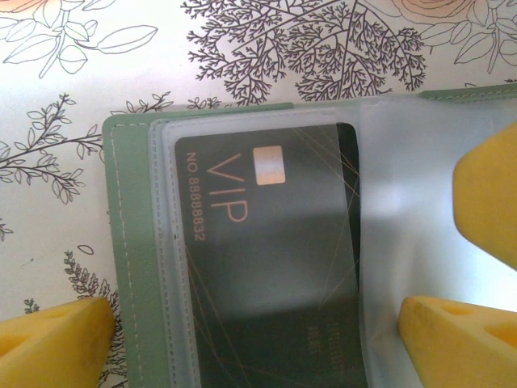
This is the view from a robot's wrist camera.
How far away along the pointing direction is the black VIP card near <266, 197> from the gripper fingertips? about 1.2 cm
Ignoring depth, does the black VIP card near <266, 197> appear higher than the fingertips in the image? yes
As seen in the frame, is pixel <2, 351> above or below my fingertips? below
